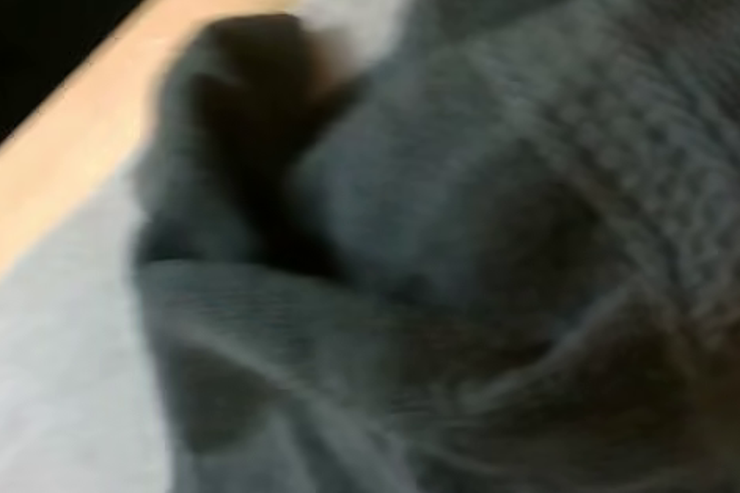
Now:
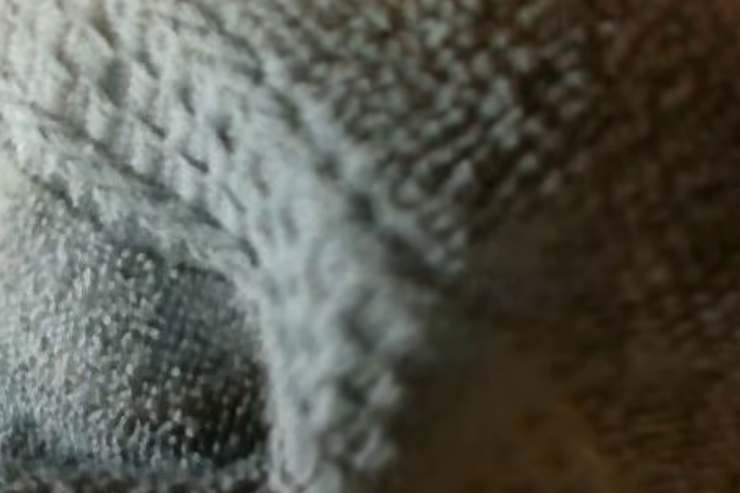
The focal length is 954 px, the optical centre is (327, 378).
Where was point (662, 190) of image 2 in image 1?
out of view
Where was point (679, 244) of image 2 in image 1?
out of view
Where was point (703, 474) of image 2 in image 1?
out of view
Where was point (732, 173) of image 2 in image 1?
out of view
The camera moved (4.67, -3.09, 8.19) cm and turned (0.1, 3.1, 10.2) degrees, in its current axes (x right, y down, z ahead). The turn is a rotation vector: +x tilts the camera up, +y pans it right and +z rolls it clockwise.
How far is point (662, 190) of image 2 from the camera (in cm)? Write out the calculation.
Match in image 1: out of view, so can't triangulate
Estimated depth ~ 10.3 cm
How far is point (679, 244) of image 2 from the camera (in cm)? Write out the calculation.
Match in image 1: out of view, so can't triangulate
Estimated depth ~ 10.5 cm
